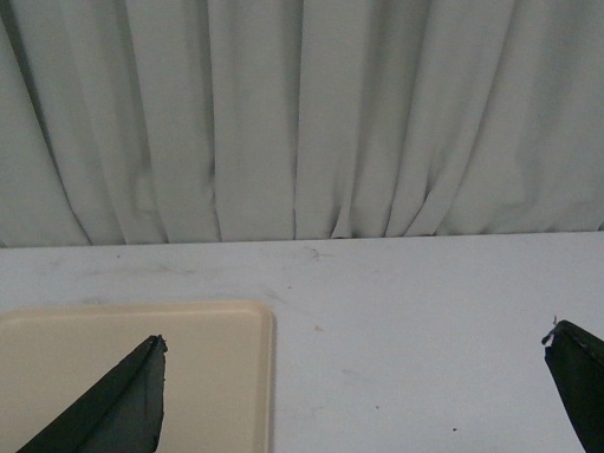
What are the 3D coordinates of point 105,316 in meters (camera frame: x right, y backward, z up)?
(-0.213, -0.506, -0.097)

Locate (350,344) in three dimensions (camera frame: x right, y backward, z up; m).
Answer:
(0.048, -0.468, -0.118)

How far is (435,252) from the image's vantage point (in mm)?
608

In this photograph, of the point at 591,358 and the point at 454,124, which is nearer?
the point at 591,358

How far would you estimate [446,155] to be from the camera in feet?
1.807

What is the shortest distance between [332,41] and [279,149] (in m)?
0.135

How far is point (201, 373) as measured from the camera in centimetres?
43.4

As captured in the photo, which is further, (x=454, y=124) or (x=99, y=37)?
(x=454, y=124)

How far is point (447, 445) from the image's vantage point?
0.368 m

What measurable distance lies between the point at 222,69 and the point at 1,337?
36.1 centimetres

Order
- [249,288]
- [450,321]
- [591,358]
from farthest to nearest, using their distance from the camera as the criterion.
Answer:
[249,288]
[450,321]
[591,358]

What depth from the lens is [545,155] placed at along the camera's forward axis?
0.558 metres

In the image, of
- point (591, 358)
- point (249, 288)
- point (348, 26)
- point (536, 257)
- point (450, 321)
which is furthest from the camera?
point (536, 257)

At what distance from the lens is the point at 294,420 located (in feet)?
1.282

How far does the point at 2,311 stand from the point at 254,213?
30.9 cm

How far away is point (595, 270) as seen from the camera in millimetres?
568

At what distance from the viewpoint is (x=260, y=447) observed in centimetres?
36.1

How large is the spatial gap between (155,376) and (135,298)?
477 millimetres

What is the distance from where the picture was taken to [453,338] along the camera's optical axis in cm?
47.3

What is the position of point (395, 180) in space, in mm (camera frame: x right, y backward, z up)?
(114, -579, 57)

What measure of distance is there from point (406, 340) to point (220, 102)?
31.6 centimetres

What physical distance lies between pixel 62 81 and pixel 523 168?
539 mm

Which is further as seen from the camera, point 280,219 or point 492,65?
point 280,219
